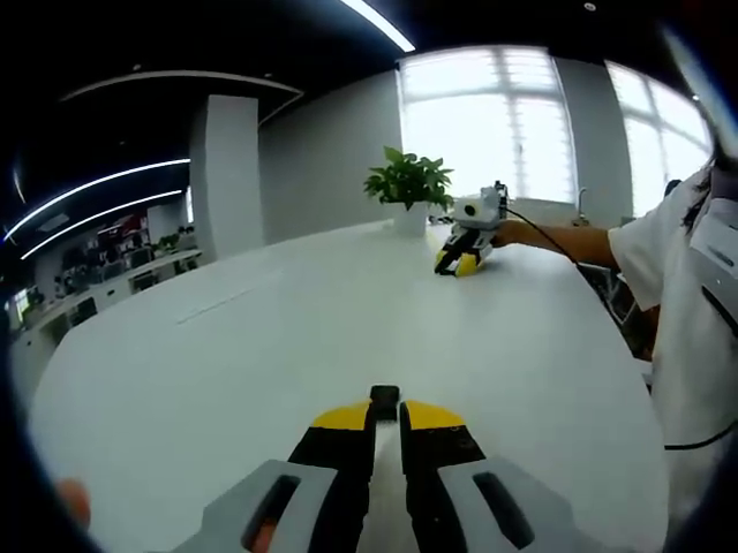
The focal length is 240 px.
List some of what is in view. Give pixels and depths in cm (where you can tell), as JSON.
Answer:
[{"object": "bright window", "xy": [496, 127]}, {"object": "potted plant", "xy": [409, 184], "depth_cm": 88.7}]

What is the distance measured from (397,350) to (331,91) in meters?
3.136

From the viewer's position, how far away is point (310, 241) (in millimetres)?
978

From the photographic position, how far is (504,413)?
0.426 feet

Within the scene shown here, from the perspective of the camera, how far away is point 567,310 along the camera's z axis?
24.1 centimetres

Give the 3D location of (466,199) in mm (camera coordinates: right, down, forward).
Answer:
(161, -168, 412)

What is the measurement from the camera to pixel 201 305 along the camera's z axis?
0.358 metres

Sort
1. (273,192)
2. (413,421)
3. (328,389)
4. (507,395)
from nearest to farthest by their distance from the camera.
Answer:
(413,421), (507,395), (328,389), (273,192)

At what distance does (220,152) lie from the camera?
1.918 meters

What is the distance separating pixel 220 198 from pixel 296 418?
9.162 feet

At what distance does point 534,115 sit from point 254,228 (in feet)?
10.663

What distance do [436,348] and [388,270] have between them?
26.9 centimetres

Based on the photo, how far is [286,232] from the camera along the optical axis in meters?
3.103

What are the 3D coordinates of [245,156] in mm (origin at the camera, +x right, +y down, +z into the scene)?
(-1550, -1542, 2181)

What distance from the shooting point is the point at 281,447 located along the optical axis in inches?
4.64

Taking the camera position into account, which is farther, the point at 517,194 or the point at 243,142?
the point at 243,142

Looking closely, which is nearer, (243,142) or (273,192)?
(243,142)

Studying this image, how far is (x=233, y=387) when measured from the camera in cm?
16.8
